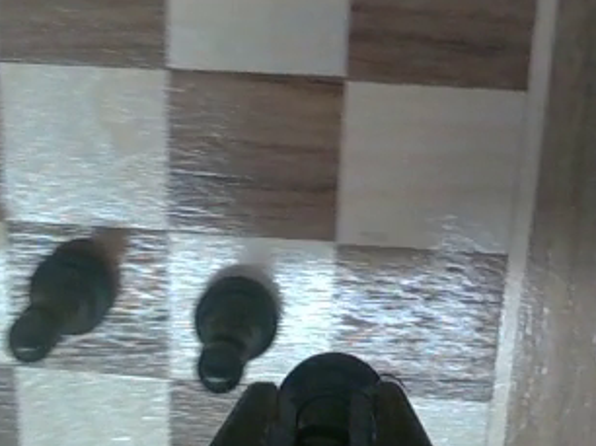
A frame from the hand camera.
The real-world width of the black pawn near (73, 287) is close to thirteen millimetres.
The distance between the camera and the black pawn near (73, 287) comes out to one hundred thirty-four millimetres.
